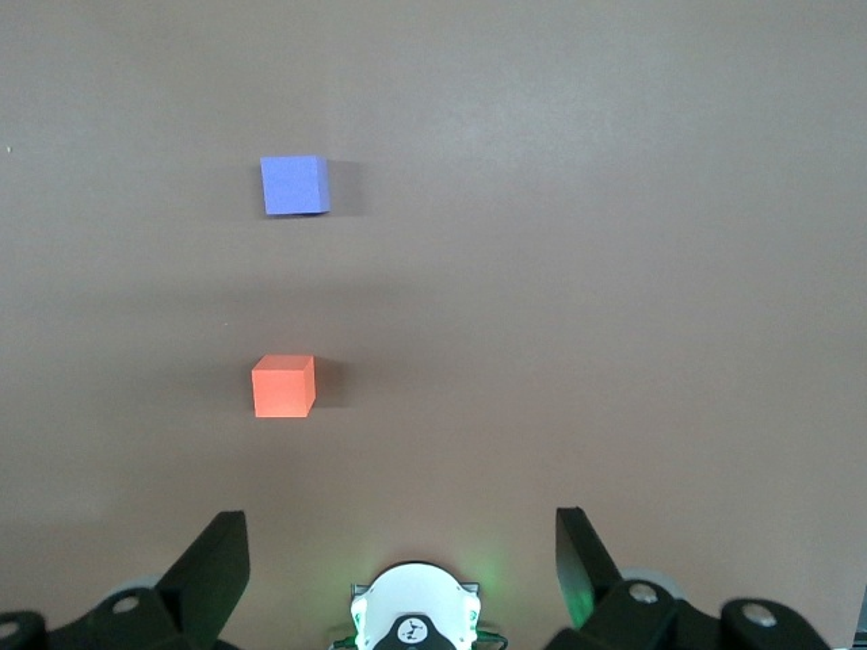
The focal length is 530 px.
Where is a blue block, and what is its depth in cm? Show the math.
Pixel: (293, 179)
Endpoints: (294, 155), (297, 212)
Apparent span = sqrt((297 - 294)**2 + (212 - 155)**2) = 57 px
Real span ~ 6.0 cm
Depth = focal length * real span / apparent span = 530 * 6.0 / 57 = 55.8 cm
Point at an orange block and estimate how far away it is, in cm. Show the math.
Pixel: (285, 385)
Endpoints: (283, 355), (283, 416)
Apparent span = 416 - 355 = 61 px
Real span ~ 7.7 cm
Depth = focal length * real span / apparent span = 530 * 7.7 / 61 = 66.9 cm
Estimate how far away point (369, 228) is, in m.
0.634
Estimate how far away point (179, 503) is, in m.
0.727
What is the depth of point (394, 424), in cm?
69.9
